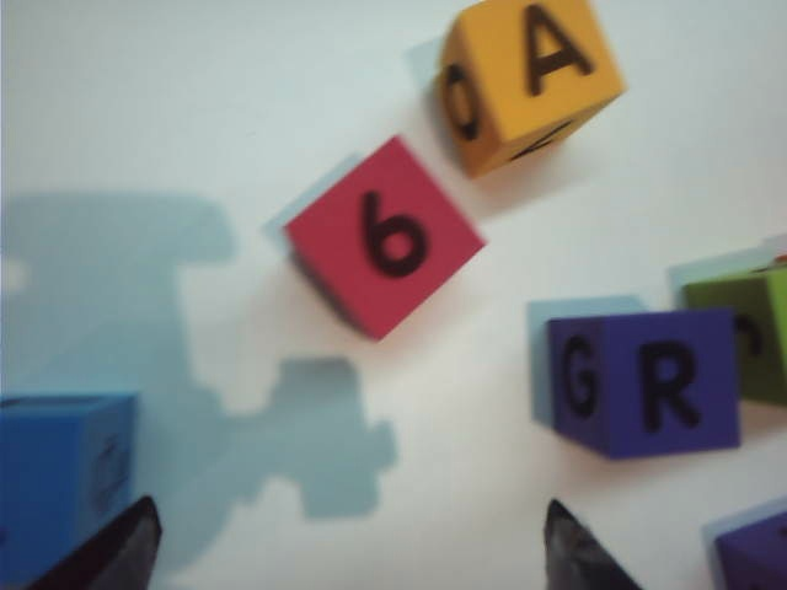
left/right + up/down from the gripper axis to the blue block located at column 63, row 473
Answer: 9.5cm left, 5.1cm down
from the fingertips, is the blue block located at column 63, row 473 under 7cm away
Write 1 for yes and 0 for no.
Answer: 0
